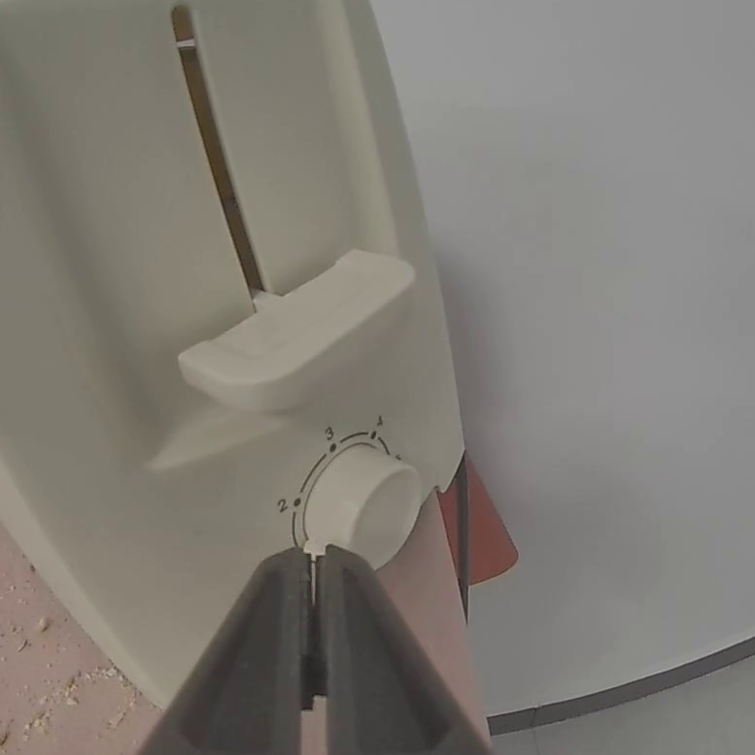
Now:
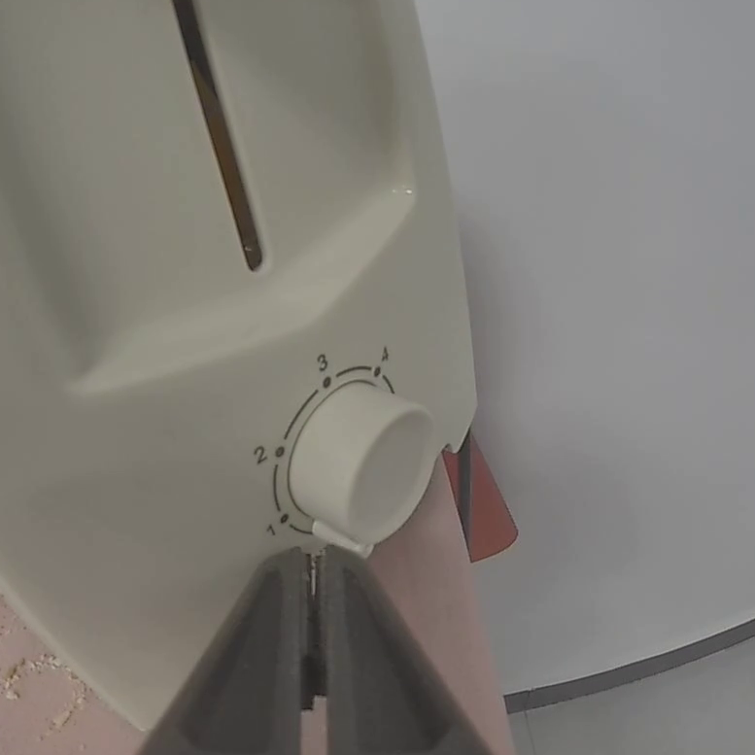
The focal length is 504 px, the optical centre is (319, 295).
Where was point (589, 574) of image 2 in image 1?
[589, 594]
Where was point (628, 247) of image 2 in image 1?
[616, 289]
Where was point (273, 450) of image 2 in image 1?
[292, 501]
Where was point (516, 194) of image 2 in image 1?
[509, 244]
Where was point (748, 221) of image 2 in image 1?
[732, 260]
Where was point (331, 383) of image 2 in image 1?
[336, 447]
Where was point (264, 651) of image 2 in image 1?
on the gripper
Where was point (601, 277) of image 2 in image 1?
[591, 317]
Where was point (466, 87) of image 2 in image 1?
[462, 148]
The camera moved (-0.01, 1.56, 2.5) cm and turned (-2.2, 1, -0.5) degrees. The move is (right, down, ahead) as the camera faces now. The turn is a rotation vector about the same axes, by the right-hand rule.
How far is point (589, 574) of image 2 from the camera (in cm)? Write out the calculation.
Match in image 1: (589, 594)
Lens distortion: too large to triangulate
Depth by eye ≈ 43.0 cm
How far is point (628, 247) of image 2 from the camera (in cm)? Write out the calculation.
Match in image 1: (616, 289)
Lens distortion: too large to triangulate
Depth by eye ≈ 28.2 cm
